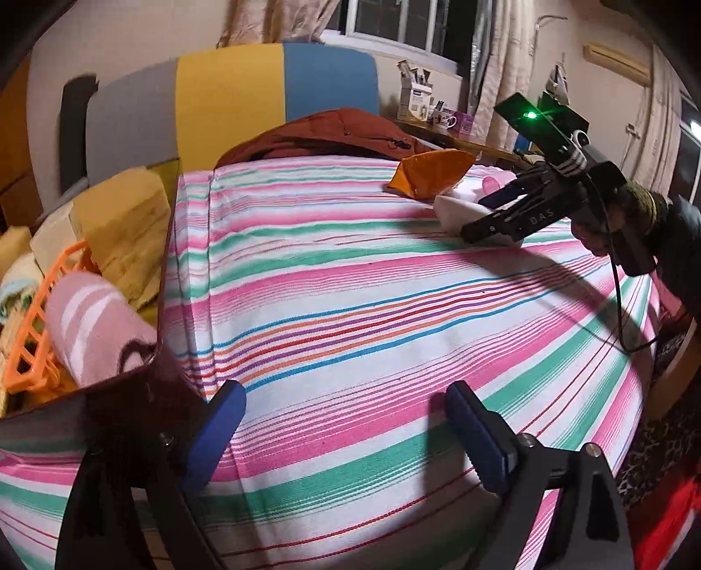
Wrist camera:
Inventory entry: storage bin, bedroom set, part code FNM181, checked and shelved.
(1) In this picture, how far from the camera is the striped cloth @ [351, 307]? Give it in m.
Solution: 0.154 m
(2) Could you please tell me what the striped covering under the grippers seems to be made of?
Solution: Woven fabric
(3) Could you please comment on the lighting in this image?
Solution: The room is lit by indoor light that casts visible shadows across the bed, while the windows look dark.
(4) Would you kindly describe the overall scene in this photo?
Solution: A bed with a striped sheet fills most of the view, with a box of assorted items on the left and a padded grey, yellow and blue headboard behind. On the right, a person's hand holds a black gripper device with a glowing green light near a pale item on the bed. Curtains, windows and a cluttered surface can be seen in the background.
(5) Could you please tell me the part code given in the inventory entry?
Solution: FNM181
